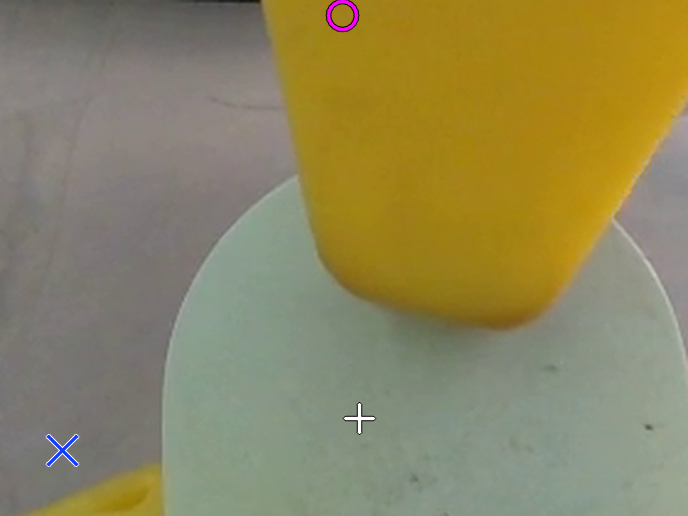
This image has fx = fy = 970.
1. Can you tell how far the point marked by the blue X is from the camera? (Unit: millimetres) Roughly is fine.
About 288 mm.
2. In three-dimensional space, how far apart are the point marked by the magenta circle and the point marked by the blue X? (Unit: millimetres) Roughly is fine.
About 259 mm.
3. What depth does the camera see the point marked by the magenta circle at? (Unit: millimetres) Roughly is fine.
About 51 mm.
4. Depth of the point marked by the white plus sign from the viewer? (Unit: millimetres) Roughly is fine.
About 69 mm.
